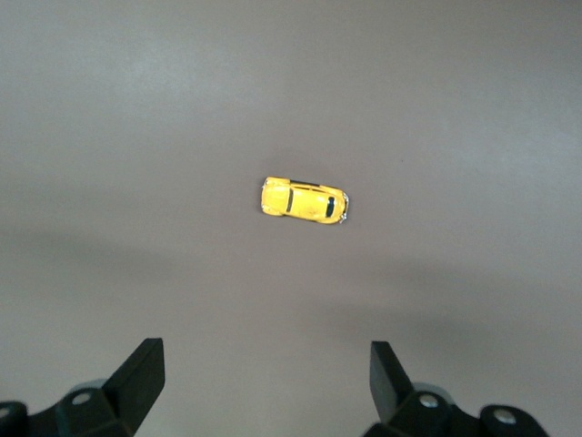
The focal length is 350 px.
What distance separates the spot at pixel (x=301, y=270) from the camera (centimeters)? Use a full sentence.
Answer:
The spot at pixel (x=301, y=270) sits 47.9cm from the camera.
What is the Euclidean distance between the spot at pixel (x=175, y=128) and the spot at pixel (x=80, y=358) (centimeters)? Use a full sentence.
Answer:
The 3D distance between the spot at pixel (x=175, y=128) and the spot at pixel (x=80, y=358) comes to 36.5cm.
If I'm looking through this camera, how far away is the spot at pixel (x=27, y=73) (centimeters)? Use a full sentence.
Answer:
From where the picture was taken, the spot at pixel (x=27, y=73) is about 44.7cm away.
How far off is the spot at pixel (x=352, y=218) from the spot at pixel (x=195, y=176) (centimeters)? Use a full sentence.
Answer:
The spot at pixel (x=352, y=218) lies at a distance from the spot at pixel (x=195, y=176) of about 21.3cm.
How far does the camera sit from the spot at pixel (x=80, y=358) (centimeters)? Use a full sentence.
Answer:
The estimated depth of the spot at pixel (x=80, y=358) from the camera is 51.4cm.
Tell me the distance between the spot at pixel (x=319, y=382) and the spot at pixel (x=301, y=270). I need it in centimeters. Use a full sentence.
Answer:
Taking depth into account, the spot at pixel (x=319, y=382) and the spot at pixel (x=301, y=270) are 17.0cm apart.
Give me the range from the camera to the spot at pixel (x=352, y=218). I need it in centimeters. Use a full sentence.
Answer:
Relative to the camera, the spot at pixel (x=352, y=218) sits at a depth of 46.4cm.
